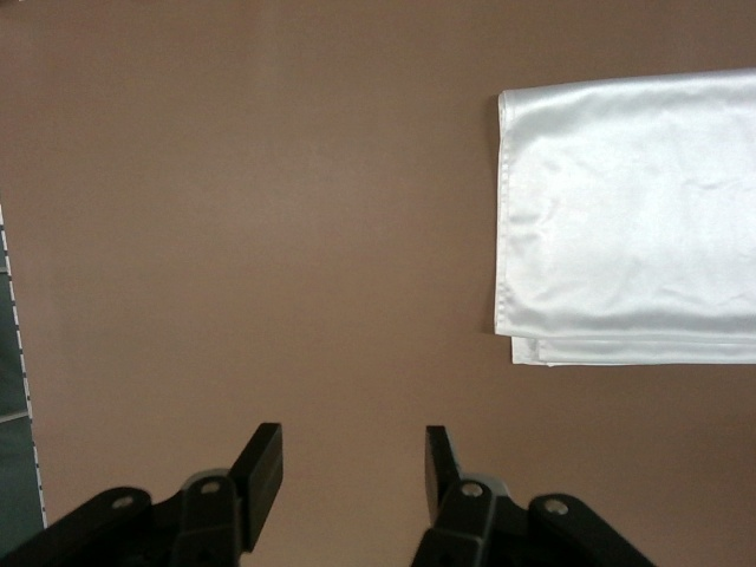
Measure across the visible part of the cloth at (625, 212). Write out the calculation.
Real size ≈ 35.3 cm
Endpoints: (625, 79), (625, 363)
Apparent size = 363 − 79 = 284 px
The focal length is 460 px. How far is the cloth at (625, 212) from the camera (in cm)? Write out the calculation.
Depth = focal length × real size / apparent size = 460 × 35.3 / 284 = 57.2 cm
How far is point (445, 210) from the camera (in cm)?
60.8
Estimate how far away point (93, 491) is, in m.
0.752
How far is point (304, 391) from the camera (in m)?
0.673
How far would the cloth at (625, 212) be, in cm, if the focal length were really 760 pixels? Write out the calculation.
Depth = focal length × real size / apparent size = 760 × 35.3 / 284 = 94.5 cm
